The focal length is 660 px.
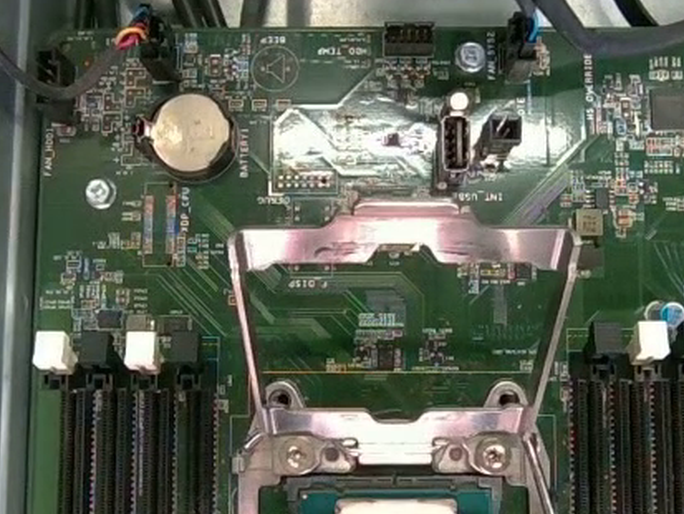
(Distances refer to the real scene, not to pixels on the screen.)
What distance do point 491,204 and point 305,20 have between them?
0.076m

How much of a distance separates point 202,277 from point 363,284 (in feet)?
0.132

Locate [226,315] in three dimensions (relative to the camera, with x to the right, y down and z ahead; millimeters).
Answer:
(-29, 15, 164)

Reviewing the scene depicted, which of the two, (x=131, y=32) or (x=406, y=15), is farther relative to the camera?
(x=406, y=15)

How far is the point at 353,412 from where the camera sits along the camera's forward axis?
0.507 ft

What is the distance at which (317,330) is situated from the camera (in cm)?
16.3

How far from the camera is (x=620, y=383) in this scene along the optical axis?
6.06 inches

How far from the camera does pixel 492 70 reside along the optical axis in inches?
6.78

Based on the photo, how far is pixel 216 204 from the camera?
16.9 cm

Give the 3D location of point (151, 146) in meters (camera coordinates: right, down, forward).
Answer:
(-0.047, -0.027, 0.167)

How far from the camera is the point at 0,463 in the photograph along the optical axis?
0.501 feet

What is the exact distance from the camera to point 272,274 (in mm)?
166

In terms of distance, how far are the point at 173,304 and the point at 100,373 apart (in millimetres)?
25

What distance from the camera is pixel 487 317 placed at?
162mm

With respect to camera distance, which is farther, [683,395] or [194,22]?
[194,22]

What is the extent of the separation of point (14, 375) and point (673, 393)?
15.8 centimetres

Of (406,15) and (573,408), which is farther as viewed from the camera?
(406,15)

